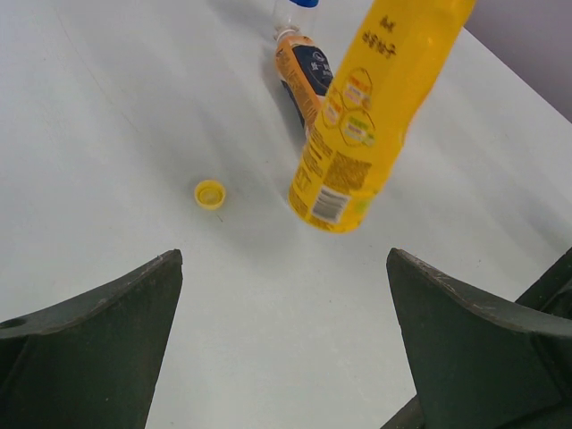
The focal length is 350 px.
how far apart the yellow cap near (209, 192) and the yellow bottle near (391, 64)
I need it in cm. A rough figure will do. About 23cm apart.
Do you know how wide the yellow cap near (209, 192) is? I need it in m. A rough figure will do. I'd estimate 0.03m.
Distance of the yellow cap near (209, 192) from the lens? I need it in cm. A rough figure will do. It's 36cm away.
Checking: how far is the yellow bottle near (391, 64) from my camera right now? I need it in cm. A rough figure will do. Roughly 18cm from the viewpoint.
